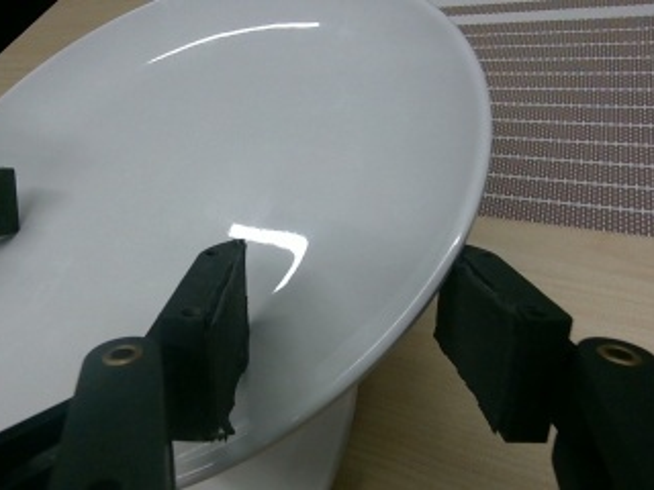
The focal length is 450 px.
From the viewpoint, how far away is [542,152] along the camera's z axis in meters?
0.216

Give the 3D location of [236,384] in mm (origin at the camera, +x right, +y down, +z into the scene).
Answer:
(-17, 26, 82)

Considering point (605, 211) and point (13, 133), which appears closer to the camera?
point (13, 133)

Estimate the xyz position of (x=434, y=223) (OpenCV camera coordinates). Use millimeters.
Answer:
(22, -4, 92)

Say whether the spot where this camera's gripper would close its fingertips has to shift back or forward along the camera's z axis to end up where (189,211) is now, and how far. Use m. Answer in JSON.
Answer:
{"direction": "forward", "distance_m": 0.022}

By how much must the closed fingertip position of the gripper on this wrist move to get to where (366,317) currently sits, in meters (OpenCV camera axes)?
(0.004, 0.008, -0.023)

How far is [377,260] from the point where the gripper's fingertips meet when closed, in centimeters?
1.9

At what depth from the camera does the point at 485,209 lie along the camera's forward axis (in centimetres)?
20.5

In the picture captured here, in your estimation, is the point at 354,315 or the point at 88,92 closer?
the point at 354,315

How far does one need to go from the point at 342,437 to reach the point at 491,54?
0.230m

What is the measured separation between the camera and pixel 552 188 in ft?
0.668

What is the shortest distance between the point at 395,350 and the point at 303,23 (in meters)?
0.130

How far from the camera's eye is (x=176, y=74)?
172mm

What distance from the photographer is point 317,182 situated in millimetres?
119

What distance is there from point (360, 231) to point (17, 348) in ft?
0.306

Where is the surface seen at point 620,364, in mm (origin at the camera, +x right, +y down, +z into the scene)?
(42, 17, 66)

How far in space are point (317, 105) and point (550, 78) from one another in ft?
0.547

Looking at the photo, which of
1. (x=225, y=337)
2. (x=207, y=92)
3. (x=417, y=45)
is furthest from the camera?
(x=207, y=92)

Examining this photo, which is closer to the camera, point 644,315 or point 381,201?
point 381,201

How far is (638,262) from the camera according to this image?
0.176 m

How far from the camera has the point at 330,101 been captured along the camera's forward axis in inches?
5.41

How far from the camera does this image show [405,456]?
0.156 metres

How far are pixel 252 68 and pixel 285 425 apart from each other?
0.131m

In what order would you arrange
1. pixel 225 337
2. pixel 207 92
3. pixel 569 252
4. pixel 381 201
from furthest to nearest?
pixel 569 252 → pixel 207 92 → pixel 381 201 → pixel 225 337

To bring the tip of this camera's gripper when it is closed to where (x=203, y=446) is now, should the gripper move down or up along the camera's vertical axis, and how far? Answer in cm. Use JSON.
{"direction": "down", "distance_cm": 2.9}

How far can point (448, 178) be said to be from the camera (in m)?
0.095

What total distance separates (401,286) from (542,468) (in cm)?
10.1
